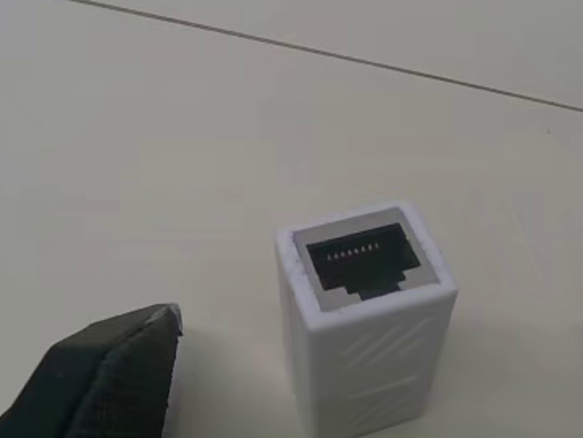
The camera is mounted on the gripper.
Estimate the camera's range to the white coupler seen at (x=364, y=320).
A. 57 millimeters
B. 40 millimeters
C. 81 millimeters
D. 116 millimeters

C

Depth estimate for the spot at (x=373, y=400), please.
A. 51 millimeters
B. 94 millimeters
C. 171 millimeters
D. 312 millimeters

B

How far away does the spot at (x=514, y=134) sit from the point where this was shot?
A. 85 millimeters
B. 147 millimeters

B

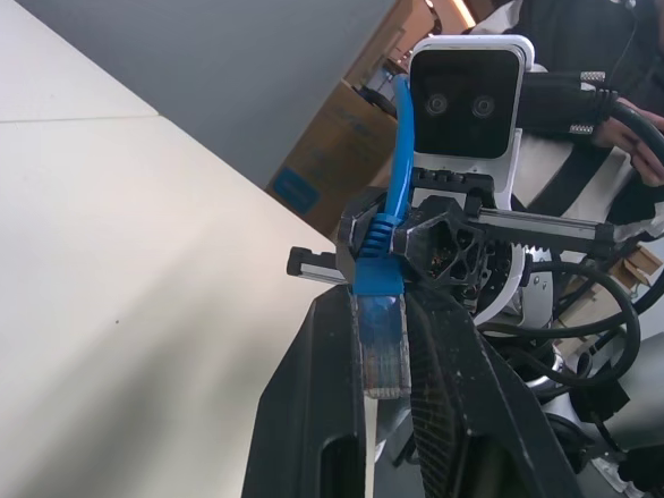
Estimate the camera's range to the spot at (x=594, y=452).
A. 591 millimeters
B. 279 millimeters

B

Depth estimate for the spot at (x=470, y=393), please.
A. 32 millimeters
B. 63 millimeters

B

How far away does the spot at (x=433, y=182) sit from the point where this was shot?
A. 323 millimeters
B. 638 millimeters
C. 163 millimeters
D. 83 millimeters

C

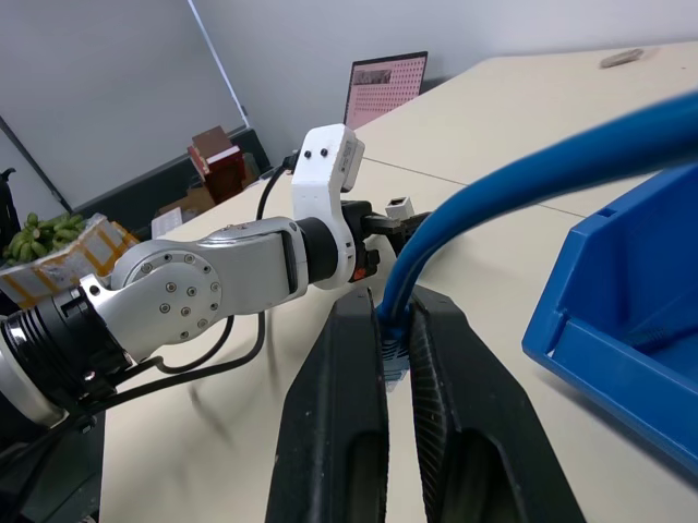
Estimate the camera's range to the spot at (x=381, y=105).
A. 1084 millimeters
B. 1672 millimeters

A

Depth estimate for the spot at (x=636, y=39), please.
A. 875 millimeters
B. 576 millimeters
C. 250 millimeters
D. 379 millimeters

B

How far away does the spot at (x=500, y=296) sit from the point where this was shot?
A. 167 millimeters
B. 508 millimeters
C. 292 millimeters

C

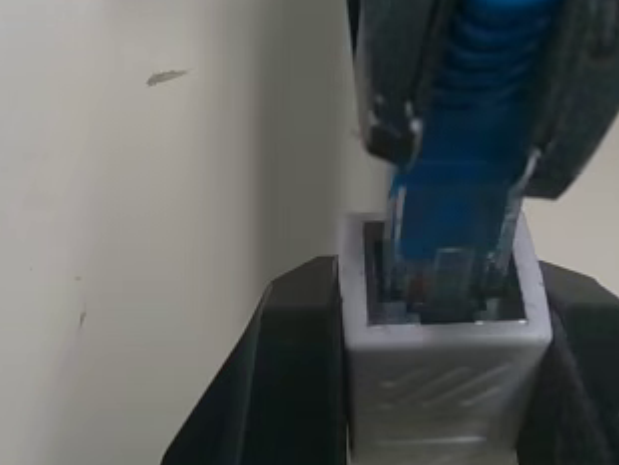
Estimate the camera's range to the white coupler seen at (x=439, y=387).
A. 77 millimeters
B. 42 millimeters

A

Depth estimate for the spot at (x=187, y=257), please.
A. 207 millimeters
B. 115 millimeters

B

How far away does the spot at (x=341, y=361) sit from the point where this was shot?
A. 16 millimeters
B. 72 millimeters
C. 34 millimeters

B

